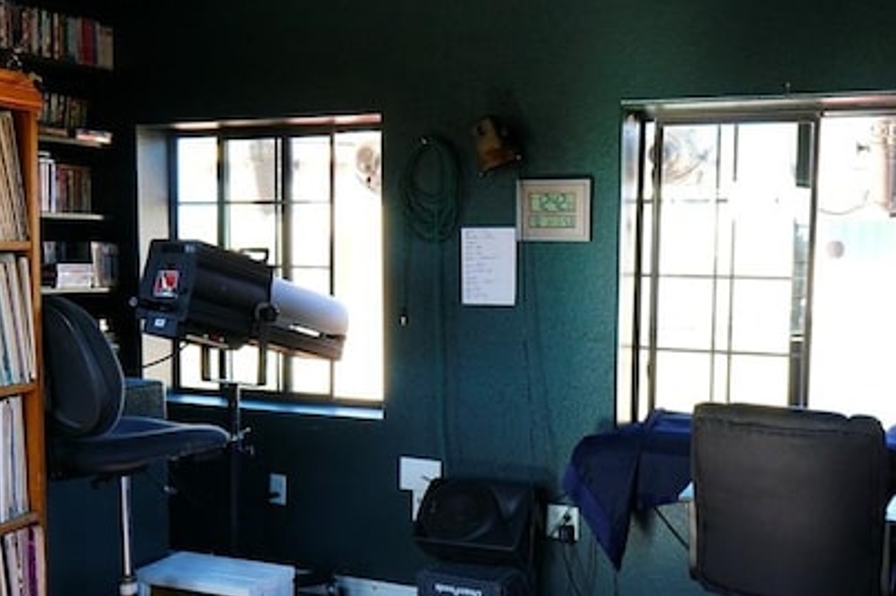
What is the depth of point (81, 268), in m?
4.207
